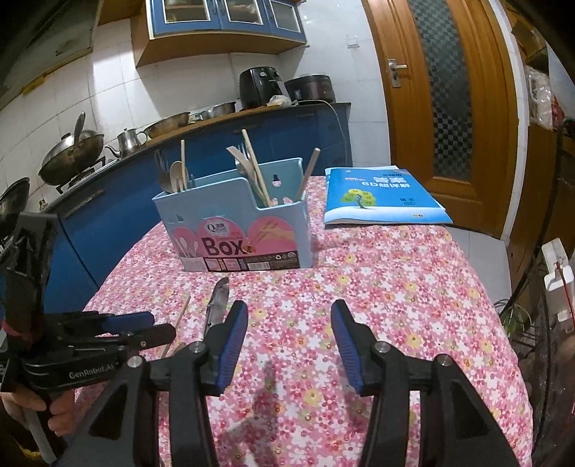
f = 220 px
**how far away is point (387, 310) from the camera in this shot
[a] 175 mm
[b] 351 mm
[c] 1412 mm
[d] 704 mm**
a

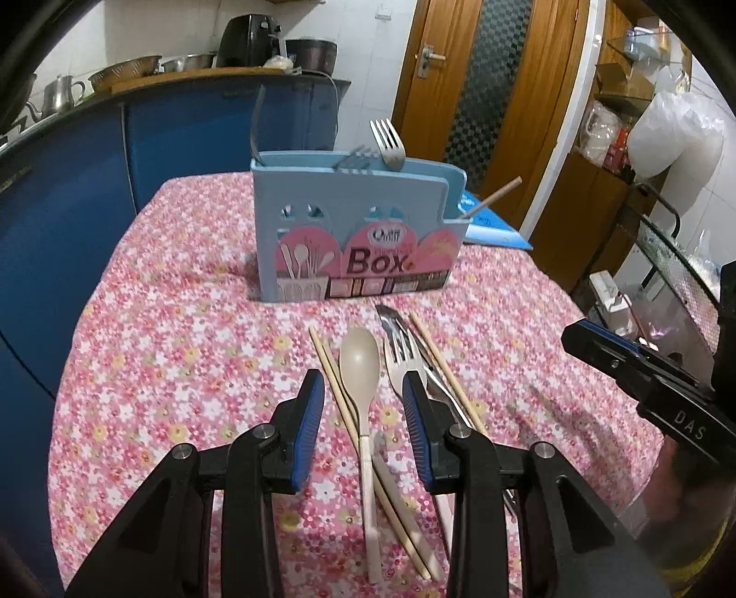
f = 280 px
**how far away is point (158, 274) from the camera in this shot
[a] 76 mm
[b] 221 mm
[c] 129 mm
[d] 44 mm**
b

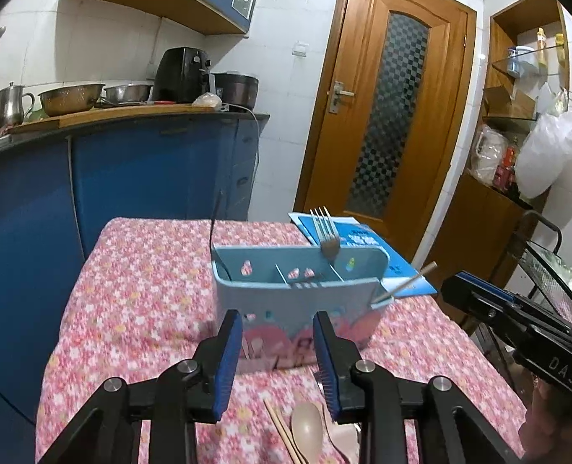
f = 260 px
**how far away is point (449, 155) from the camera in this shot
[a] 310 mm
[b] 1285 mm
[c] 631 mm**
b

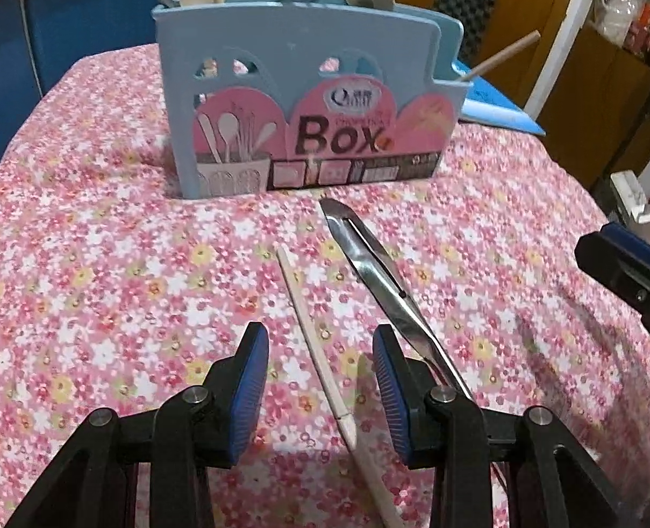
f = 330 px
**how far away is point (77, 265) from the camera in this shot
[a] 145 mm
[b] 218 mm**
a

